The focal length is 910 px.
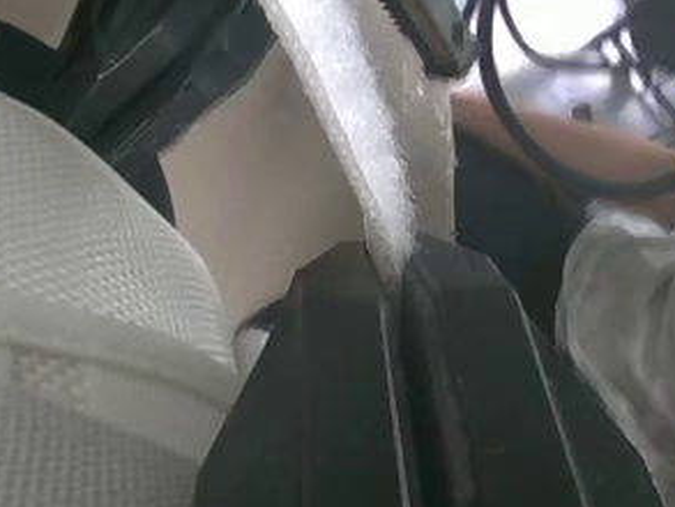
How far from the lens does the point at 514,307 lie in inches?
2.94

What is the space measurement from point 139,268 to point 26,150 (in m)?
0.020

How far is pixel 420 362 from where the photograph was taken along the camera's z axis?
70mm

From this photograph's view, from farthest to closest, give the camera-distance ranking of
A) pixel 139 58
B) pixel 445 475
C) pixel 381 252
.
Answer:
pixel 139 58 → pixel 381 252 → pixel 445 475

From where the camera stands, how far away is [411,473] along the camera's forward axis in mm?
61

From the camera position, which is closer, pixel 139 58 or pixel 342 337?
pixel 342 337

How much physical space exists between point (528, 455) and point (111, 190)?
2.91 inches

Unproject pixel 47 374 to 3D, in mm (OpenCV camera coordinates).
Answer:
(-28, 12, 86)

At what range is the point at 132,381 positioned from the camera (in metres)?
0.093

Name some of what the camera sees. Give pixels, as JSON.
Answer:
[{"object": "white strap", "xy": [296, 3]}]

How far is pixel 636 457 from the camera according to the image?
0.064 m

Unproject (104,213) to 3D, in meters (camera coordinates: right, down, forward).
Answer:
(-0.029, -0.005, 0.114)

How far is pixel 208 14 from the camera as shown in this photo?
153mm

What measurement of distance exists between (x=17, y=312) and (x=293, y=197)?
6.09 inches

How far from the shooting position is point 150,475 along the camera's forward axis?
0.268 ft

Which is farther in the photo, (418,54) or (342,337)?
(418,54)

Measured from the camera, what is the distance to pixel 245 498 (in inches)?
2.41

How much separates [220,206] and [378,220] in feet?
0.446
